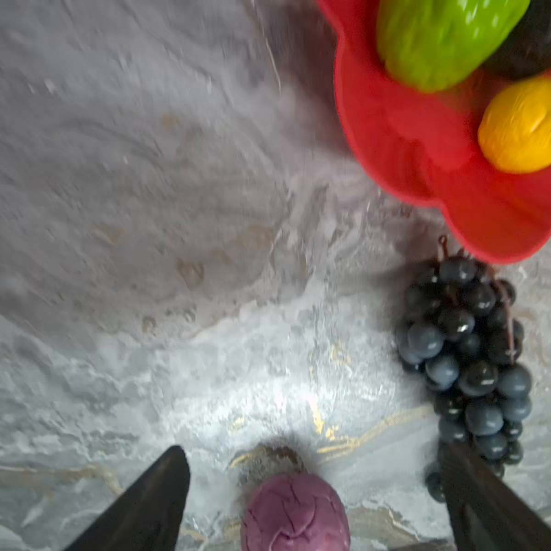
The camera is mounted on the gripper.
- the purple ball seen at [295, 512] approach depth from the jaw tips (cm): 3
- the grapes seen at [469, 357] approach depth from the jaw tips (cm): 7
- end effector aim correction toward the purple ball seen at [295, 512] (cm): 1 left and 8 down
- the grapes seen at [469, 357] horizontal offset from tool tip (cm): 9 right
